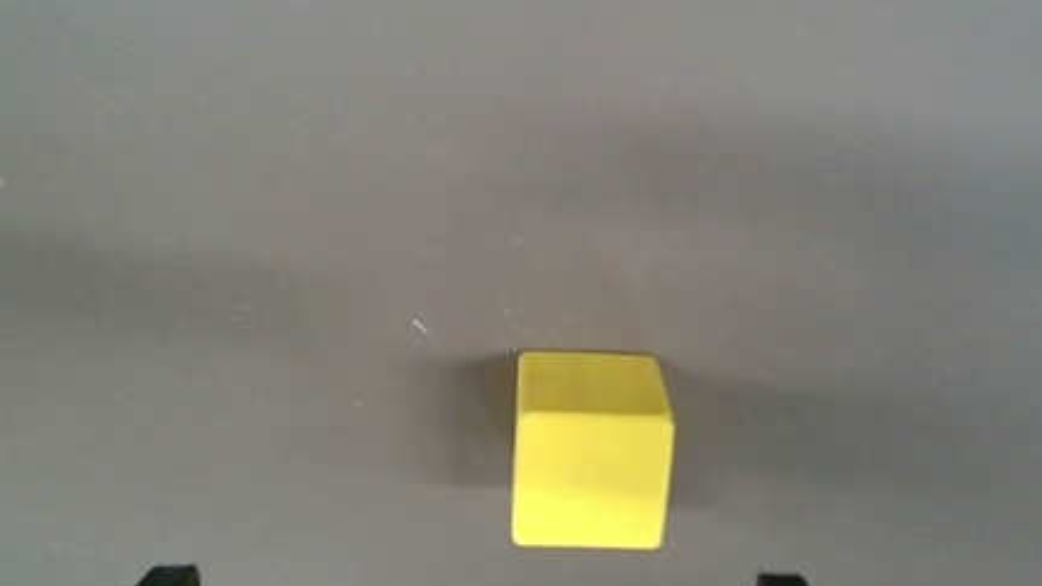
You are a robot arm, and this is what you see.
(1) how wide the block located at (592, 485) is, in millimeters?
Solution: ~51 mm
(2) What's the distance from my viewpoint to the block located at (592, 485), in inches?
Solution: ~11.8 in
